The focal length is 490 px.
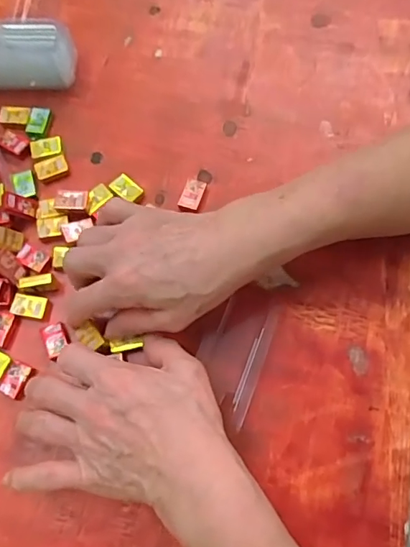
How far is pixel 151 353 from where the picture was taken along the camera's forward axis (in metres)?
0.32

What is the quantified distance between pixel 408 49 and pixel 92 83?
0.938ft

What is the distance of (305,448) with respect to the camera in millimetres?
331

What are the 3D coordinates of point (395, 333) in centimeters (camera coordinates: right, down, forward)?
(14.1, 4.4, 35.5)

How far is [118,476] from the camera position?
0.927 feet

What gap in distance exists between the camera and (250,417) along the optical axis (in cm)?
33.9

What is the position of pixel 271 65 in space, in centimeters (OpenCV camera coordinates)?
(6.1, -18.9, 45.3)

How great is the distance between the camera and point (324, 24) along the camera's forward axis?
46.2cm

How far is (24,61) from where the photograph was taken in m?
0.42

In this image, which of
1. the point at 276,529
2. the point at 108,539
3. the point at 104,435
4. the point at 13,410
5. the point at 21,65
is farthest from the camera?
the point at 21,65

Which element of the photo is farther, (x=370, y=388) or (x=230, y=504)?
(x=370, y=388)

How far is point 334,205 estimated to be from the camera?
0.31 meters

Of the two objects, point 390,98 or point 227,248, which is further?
point 390,98

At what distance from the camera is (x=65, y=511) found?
326 millimetres

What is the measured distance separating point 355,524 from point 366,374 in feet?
0.33

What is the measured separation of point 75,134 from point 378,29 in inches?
11.37

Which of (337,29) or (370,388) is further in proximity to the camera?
(337,29)

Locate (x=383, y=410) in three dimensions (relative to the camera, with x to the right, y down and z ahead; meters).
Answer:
(0.126, 0.096, 0.337)

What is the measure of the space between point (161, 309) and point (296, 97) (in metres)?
0.24

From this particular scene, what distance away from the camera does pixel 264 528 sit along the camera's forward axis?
25.1cm

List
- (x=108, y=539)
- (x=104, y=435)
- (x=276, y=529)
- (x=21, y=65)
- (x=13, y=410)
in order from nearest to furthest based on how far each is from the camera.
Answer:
1. (x=276, y=529)
2. (x=104, y=435)
3. (x=108, y=539)
4. (x=13, y=410)
5. (x=21, y=65)

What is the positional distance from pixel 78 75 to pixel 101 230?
0.19 metres

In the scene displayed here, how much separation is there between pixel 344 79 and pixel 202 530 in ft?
1.26
